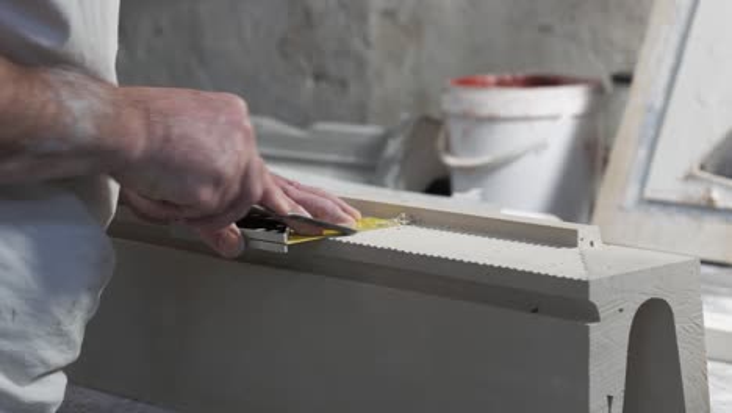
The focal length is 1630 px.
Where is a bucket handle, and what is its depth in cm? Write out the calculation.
Pixel: (485, 158)
Edge pixels: (440, 155), (546, 146)
Size in pixels = sqrt((546 - 440)^2 + (155 - 146)^2) = 106 px
Actual size: about 19.0 cm
Distance from the camera = focal length * actual size / size in pixels = 1630 * 19.0 / 106 = 292.2 cm
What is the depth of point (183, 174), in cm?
171.9
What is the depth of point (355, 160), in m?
3.131
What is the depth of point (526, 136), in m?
2.861
